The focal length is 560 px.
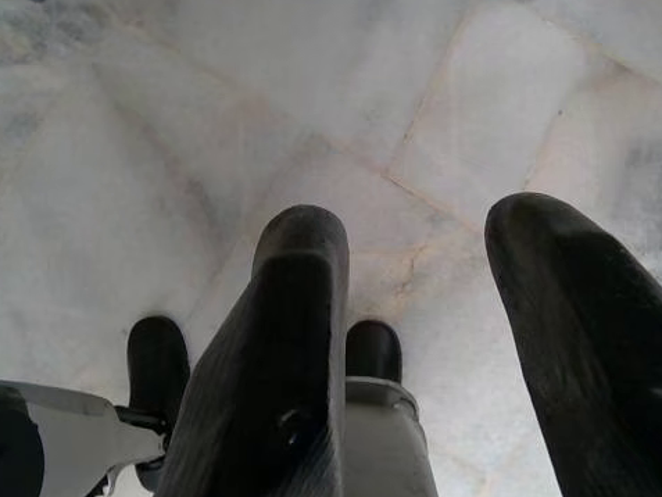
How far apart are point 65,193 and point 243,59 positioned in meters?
0.273

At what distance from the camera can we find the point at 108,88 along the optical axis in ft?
2.286

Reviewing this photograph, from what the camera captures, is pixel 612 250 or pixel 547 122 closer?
pixel 612 250

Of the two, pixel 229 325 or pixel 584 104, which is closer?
pixel 229 325

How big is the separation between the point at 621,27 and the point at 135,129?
590mm

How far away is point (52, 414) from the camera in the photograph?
394 millimetres

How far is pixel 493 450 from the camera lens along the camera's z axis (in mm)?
625

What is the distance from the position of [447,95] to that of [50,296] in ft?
1.744

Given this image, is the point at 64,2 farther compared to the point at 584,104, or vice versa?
the point at 64,2

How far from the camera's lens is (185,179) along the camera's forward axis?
0.679 meters

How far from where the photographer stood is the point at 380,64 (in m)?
0.652

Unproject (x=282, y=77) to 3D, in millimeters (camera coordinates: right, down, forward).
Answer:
(-57, -206, 667)

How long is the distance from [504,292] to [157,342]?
609mm

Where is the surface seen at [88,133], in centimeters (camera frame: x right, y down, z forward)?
(-29.8, -14.1, 69.8)

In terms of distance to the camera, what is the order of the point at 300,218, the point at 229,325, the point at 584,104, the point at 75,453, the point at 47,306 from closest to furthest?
the point at 229,325 → the point at 300,218 → the point at 75,453 → the point at 584,104 → the point at 47,306

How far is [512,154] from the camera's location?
0.630 metres

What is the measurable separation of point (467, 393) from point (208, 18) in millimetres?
539

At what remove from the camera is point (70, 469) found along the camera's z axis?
41.2 centimetres

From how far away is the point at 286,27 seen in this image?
66.8cm

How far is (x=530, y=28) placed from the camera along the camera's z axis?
2.072 ft

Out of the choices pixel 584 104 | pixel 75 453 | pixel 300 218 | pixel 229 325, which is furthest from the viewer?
pixel 584 104

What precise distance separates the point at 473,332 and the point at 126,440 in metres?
0.366

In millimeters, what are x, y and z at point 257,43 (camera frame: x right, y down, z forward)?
(-88, -248, 672)
